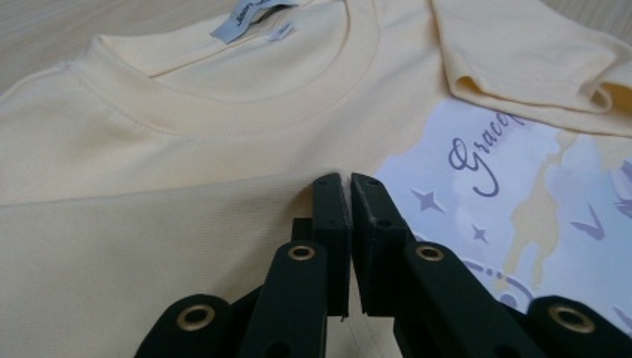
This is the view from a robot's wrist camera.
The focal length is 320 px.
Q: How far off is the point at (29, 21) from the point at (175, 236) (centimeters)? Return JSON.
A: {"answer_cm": 15.7}
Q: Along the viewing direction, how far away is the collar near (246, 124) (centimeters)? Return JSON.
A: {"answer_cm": 14.6}
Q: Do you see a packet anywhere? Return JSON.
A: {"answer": false}
